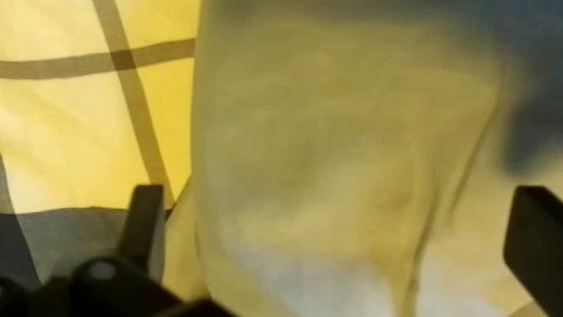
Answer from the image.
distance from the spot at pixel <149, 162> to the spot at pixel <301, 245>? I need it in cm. 11 cm
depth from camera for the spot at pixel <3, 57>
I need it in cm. 26 cm
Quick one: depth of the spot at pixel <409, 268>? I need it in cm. 21 cm
